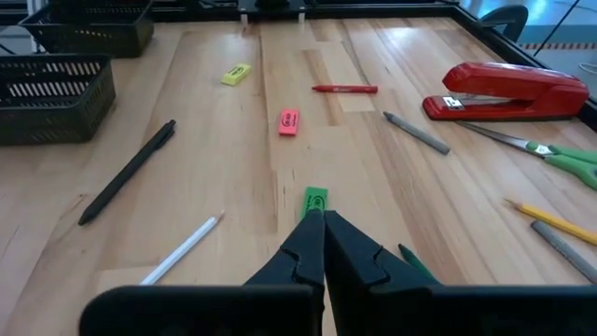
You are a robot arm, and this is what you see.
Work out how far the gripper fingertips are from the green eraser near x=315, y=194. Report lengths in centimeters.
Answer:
approximately 16.4 centimeters
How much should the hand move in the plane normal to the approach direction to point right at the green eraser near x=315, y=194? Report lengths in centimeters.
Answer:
right: 0.7 centimeters, then down: 6.2 centimeters
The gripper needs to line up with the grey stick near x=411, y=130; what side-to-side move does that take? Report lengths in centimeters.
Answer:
right: 12.1 centimeters
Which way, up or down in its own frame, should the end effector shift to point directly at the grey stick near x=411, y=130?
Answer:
down
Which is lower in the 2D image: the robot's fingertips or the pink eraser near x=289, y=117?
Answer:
the robot's fingertips
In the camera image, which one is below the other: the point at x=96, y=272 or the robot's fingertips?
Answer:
the point at x=96, y=272
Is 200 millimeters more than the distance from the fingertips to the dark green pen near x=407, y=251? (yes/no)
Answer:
yes
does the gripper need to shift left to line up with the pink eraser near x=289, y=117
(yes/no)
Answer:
yes
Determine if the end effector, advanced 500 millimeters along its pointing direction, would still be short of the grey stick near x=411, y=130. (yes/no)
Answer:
no
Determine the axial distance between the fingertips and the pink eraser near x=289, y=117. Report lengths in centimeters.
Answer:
approximately 25.8 centimeters
